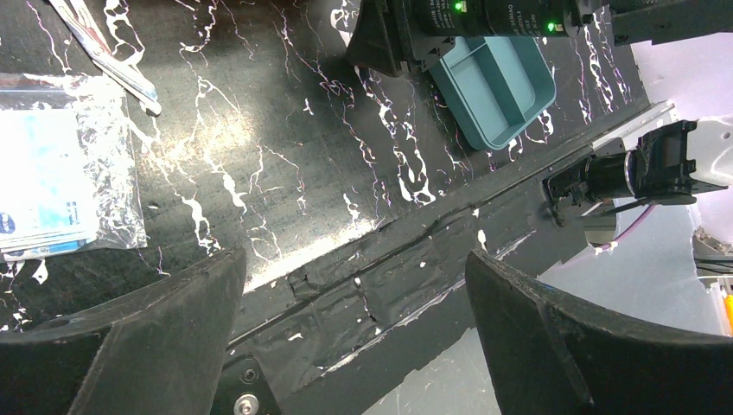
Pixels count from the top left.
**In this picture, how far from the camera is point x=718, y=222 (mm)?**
About 672 mm.

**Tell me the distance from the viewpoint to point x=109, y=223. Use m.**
Around 0.264 m.

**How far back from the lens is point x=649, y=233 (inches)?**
It's about 23.9 in away.

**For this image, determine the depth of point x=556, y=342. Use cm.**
Around 8.2 cm.

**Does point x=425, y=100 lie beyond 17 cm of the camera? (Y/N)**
Y

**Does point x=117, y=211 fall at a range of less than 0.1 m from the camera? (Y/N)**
N

